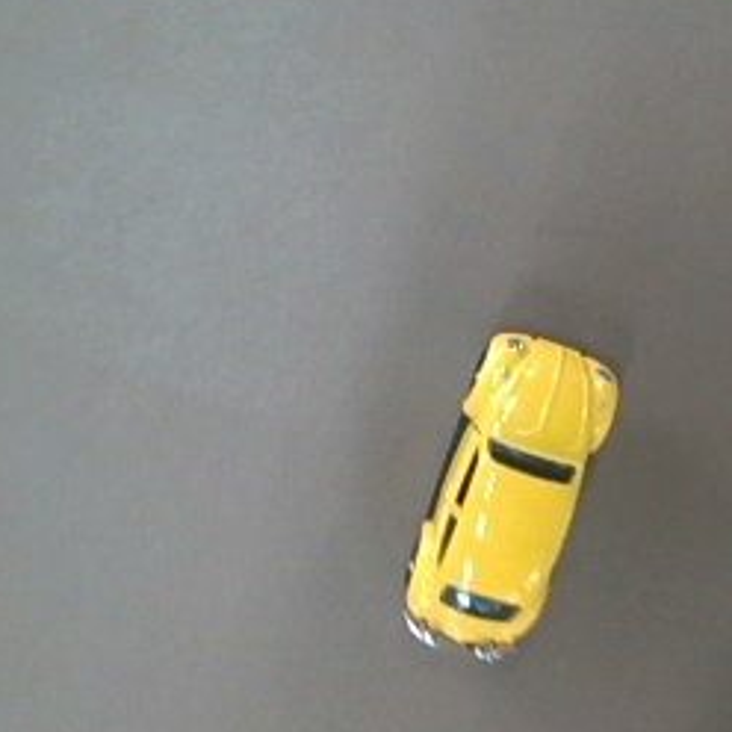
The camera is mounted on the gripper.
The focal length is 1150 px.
| true width of the car | 4.6 cm |
| distance from camera to the car | 36.8 cm |
| max dimension of the car | 10.6 cm |
